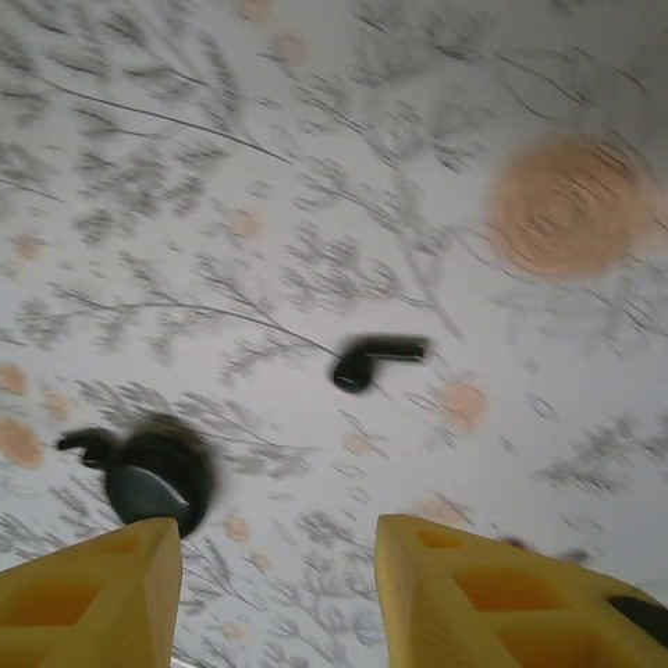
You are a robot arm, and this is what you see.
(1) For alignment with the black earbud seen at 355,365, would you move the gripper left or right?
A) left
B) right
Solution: B
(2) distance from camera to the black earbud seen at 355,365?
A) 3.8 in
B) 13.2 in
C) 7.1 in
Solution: C
